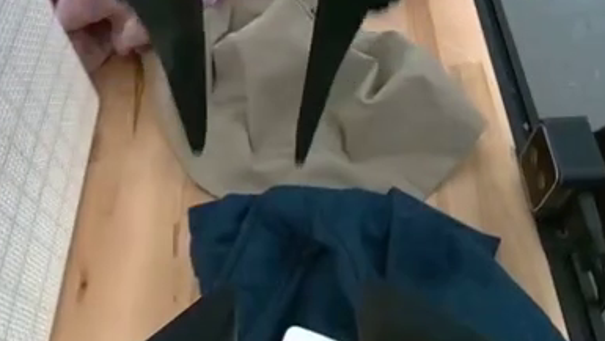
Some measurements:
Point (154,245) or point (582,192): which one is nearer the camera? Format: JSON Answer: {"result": "point (582,192)"}
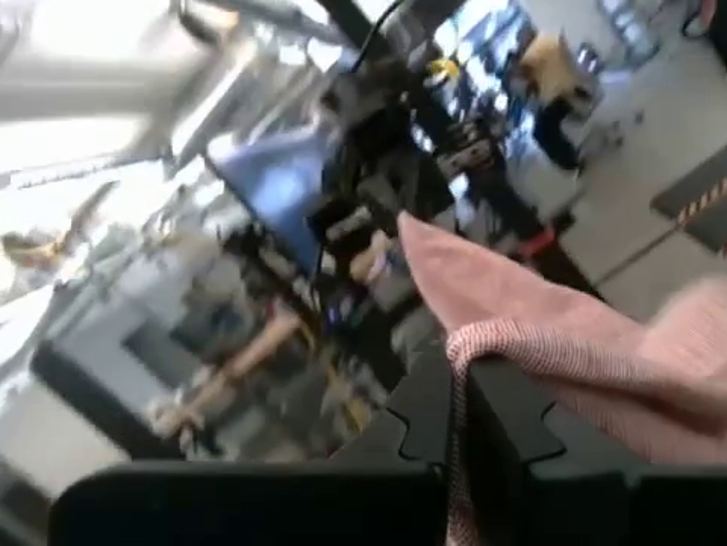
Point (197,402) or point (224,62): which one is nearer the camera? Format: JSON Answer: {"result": "point (197,402)"}
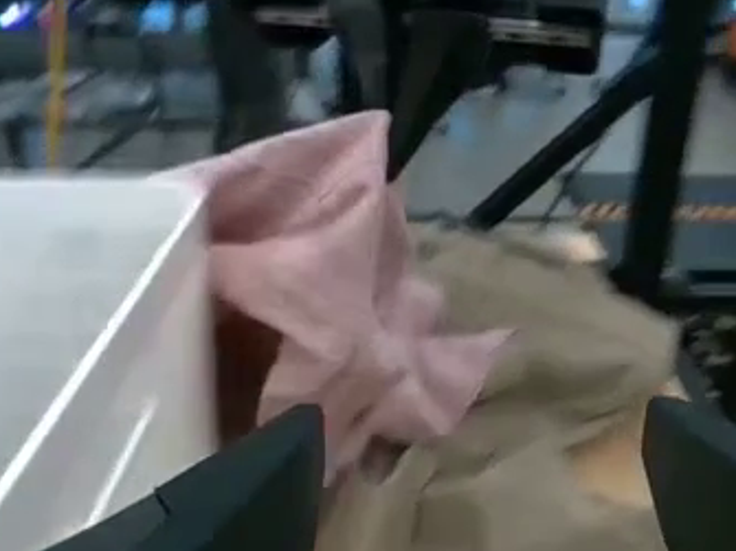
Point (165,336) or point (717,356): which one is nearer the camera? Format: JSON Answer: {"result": "point (165,336)"}
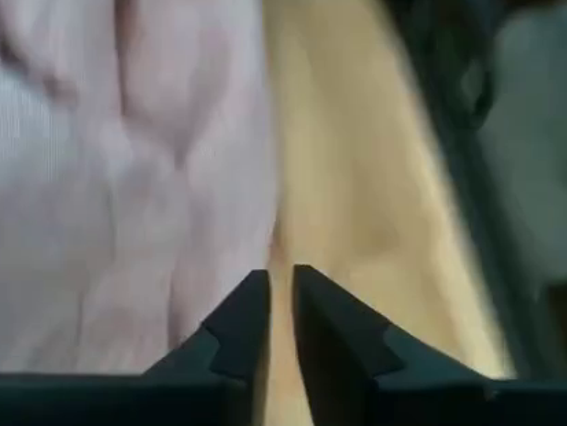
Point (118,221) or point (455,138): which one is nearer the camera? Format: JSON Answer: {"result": "point (118,221)"}
